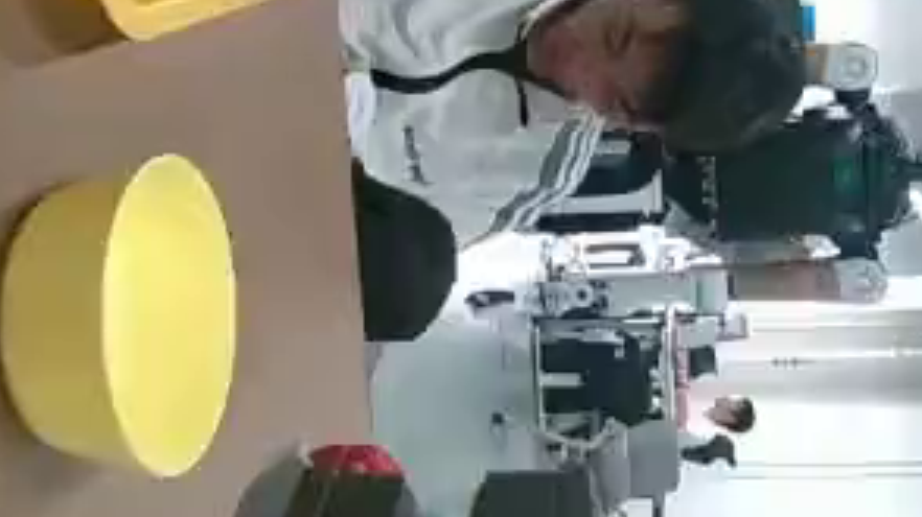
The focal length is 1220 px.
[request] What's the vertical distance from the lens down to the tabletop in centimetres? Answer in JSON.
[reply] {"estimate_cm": 24.0}
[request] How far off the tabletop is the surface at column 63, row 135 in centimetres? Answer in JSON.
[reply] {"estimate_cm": 0.0}
